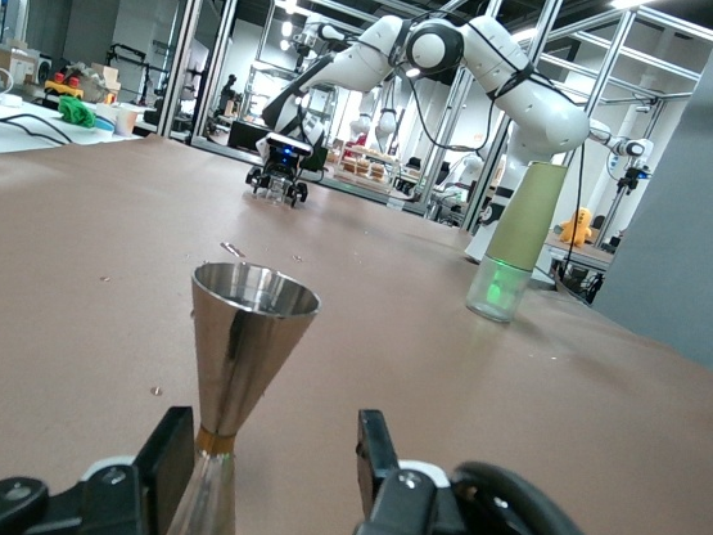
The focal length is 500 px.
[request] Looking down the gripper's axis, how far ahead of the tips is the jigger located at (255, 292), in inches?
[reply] 1.7in more.
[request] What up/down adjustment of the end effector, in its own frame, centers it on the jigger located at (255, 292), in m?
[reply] Shift 0.046m up.
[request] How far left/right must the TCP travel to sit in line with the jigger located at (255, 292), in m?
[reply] 0.010m to the left or so.
